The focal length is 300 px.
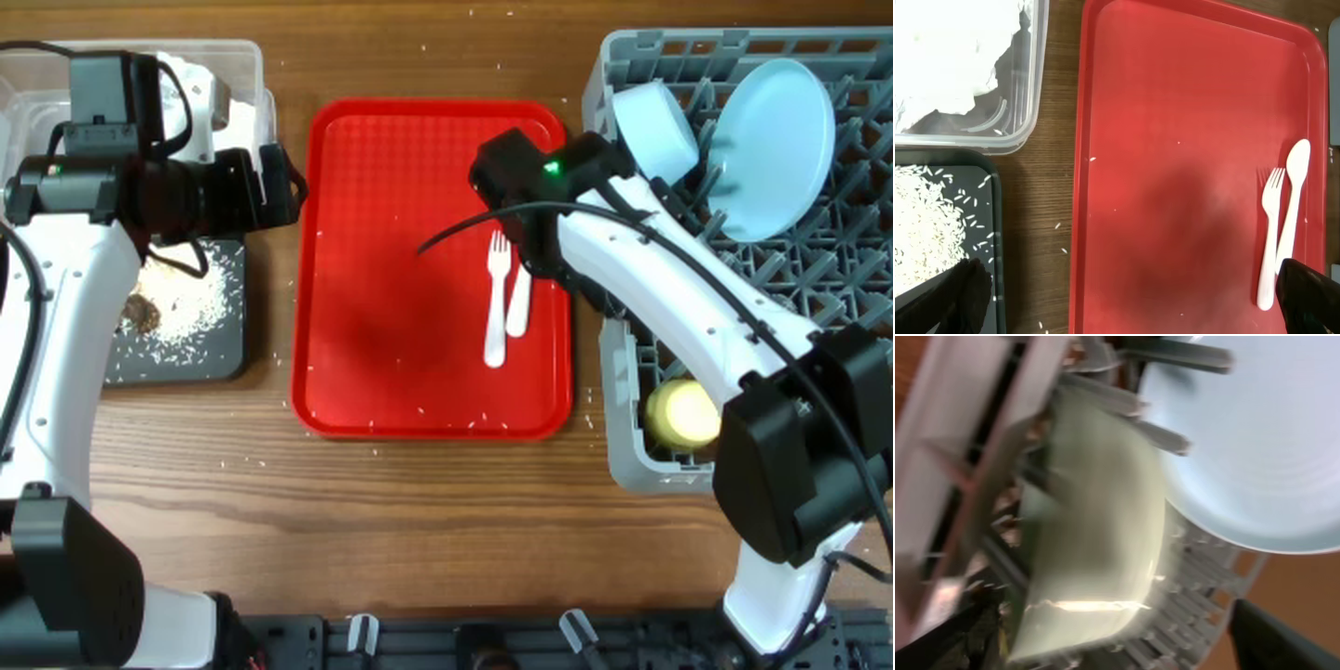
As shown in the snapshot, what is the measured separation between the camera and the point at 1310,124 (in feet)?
1.163

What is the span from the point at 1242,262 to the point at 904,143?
1.067 feet

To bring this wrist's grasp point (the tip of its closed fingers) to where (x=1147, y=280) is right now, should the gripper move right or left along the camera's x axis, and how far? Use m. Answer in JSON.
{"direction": "right", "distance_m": 0.025}

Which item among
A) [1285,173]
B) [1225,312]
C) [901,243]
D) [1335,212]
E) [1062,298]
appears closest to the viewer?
[901,243]

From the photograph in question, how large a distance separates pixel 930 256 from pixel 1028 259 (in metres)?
0.072

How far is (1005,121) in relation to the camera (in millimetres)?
250

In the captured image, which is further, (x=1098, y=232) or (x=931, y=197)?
(x=1098, y=232)

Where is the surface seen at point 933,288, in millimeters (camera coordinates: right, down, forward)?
(-44, 29, 74)

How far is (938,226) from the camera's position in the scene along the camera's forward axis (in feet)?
0.776

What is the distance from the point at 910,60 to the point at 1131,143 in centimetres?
17.8

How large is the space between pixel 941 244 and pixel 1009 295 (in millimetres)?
68

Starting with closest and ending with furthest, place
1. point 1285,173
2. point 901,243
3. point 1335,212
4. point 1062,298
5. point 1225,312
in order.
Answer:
point 901,243 < point 1062,298 < point 1225,312 < point 1285,173 < point 1335,212

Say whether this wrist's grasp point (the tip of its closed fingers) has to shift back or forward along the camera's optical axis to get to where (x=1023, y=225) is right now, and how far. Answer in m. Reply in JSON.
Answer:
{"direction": "forward", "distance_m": 0.164}

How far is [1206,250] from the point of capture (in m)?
0.308

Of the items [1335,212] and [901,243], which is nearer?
[901,243]

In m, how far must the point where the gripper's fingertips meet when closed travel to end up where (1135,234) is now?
0.193

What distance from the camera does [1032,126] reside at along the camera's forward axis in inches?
10.17

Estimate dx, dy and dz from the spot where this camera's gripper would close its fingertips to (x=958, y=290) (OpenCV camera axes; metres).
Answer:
(-0.047, -0.001, -0.013)

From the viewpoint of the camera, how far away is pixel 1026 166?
0.260m

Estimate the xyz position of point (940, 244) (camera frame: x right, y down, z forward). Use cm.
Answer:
(-13.6, 5.9, 23.6)

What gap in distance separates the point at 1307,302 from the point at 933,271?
0.250 m

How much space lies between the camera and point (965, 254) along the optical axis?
24.2 centimetres

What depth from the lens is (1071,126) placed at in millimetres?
272

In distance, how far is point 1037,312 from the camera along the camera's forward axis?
259 millimetres

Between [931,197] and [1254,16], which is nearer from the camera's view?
[931,197]

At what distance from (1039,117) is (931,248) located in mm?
132

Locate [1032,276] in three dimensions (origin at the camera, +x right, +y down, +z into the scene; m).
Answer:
(-0.072, 0.093, 0.259)
